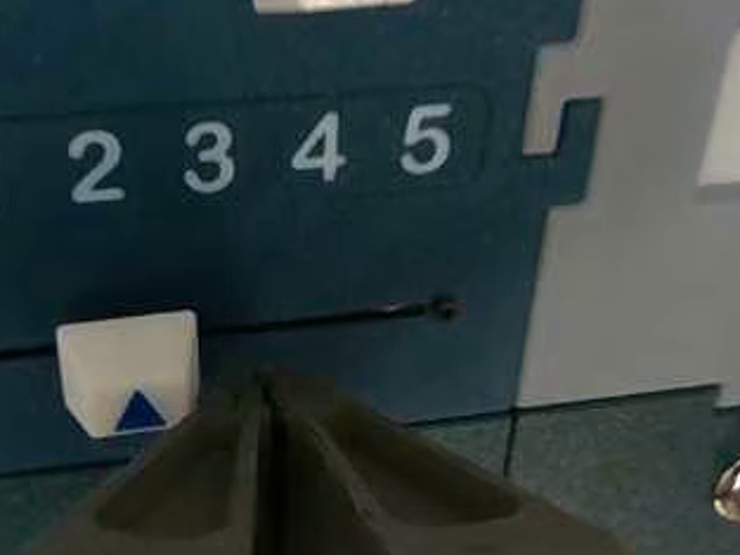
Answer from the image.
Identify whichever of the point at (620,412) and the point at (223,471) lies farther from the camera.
the point at (620,412)
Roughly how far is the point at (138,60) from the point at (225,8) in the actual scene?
about 1.3 cm
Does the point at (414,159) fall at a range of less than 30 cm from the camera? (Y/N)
Y
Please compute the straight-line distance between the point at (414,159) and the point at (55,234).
about 5.0 cm
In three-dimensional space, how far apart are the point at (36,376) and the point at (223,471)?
about 5.1 cm
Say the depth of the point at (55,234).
about 13.1 cm
